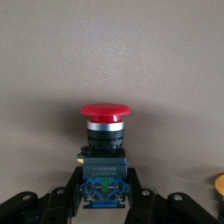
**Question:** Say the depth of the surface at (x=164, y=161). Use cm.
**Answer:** 15.9 cm.

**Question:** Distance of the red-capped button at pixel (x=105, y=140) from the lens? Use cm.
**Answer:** 13.2 cm, roughly.

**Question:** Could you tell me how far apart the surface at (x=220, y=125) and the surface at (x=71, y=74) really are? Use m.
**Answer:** Roughly 0.135 m.

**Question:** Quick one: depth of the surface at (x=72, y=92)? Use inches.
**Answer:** That's 6.0 in.

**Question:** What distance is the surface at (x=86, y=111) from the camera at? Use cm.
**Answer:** The camera is 13.2 cm from the surface at (x=86, y=111).

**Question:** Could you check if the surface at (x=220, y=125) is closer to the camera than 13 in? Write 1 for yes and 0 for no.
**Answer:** 1

